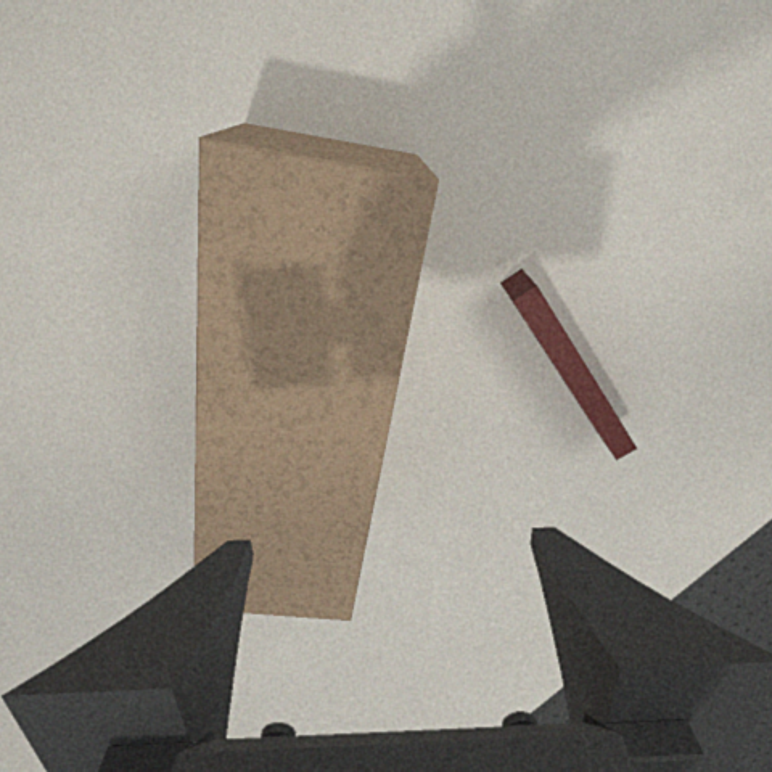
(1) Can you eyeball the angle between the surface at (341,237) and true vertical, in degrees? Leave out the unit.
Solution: 90
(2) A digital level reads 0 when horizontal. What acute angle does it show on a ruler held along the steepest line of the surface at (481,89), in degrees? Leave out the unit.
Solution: 0
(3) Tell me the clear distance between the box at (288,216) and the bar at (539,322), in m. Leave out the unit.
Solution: 0.04
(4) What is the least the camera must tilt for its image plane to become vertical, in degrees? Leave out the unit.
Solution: 62
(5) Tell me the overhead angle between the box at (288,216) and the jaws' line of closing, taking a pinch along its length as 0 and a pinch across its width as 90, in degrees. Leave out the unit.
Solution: 79
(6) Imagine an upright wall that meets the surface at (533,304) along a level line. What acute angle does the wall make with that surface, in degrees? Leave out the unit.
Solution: 90
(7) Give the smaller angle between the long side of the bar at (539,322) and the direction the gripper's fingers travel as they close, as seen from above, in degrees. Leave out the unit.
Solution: 56
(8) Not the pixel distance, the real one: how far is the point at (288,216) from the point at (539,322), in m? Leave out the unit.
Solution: 0.11
